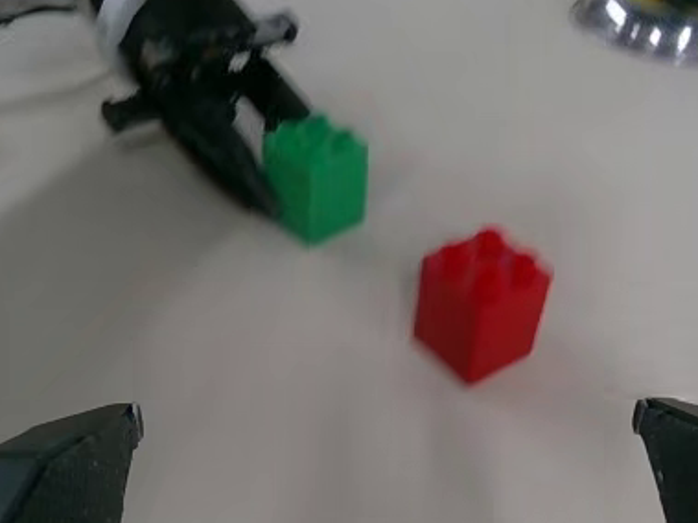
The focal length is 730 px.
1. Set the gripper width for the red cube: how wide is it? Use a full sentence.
For the red cube, the width is 2 inches.
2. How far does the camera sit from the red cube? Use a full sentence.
The red cube has a depth from the camera of 9 inches.
